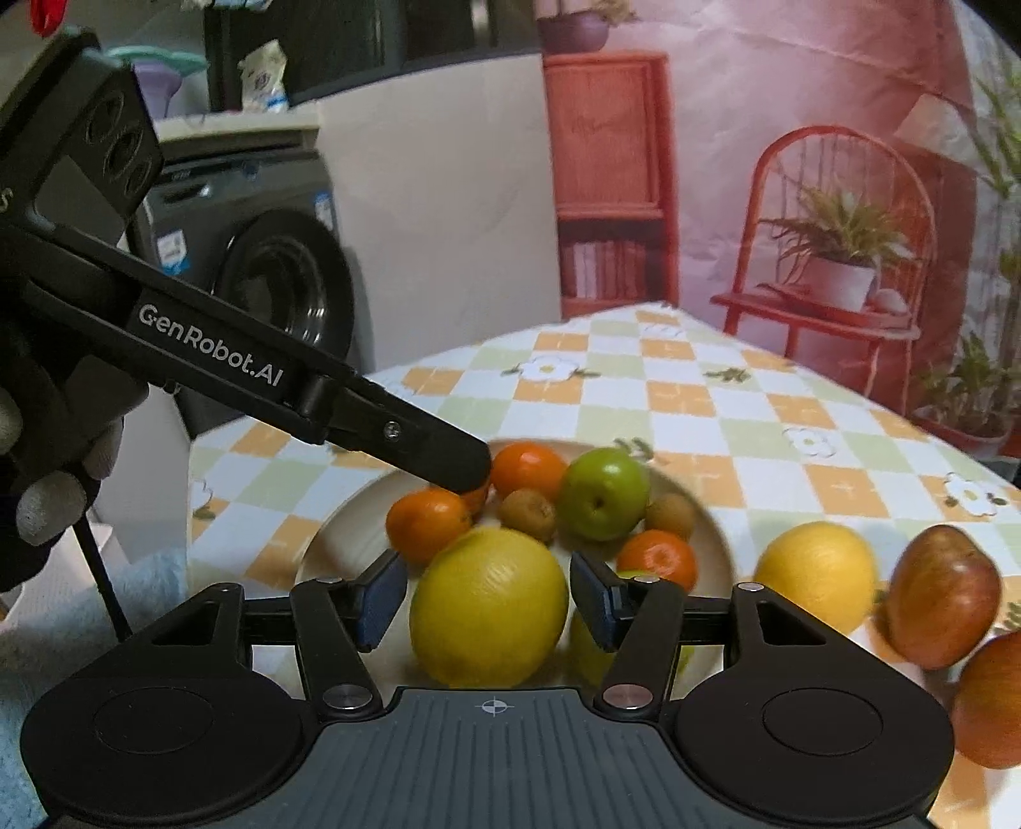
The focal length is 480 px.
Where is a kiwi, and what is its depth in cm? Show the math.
Position in the image: (526, 511)
Opposite edges: (502, 501), (555, 522)
Size in pixels = sqrt((555 - 502)**2 + (522 - 501)**2) = 57 px
Physical size ~ 2.8 cm
Depth = focal length * physical size / size in pixels = 480 * 2.8 / 57 = 23.6 cm
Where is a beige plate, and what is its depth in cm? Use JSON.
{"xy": [349, 542], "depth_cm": 23.5}
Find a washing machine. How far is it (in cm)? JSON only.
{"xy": [242, 226], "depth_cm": 83.8}
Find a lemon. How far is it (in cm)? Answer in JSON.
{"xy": [820, 565], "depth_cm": 15.0}
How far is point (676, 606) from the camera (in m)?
0.08
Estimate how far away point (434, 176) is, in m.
1.04
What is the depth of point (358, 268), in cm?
123.1
